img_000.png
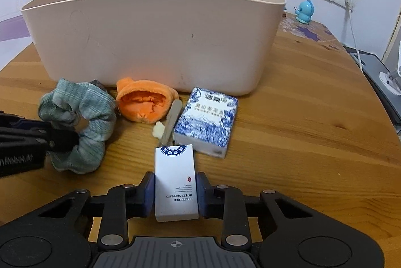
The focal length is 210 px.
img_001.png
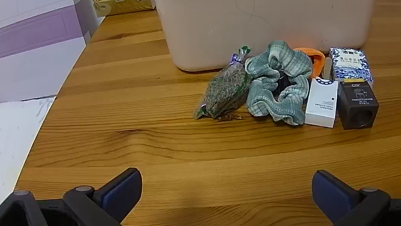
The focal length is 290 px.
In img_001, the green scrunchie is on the right.
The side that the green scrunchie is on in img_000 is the left.
